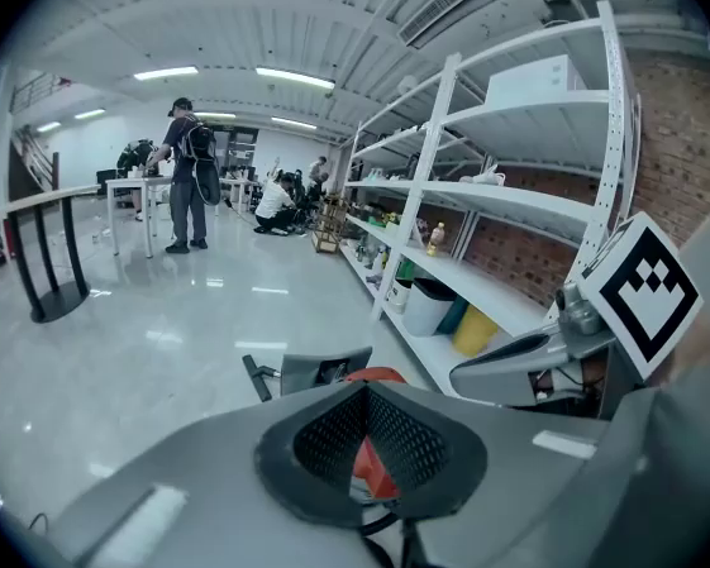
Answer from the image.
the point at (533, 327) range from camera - 0.50 m.
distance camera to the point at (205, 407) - 0.56 m.
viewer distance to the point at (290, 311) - 1.28 m.
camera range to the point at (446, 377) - 0.77 m.
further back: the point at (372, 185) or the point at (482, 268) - The point at (372, 185).
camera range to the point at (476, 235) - 1.33 m.
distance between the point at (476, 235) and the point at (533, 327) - 1.04 m.
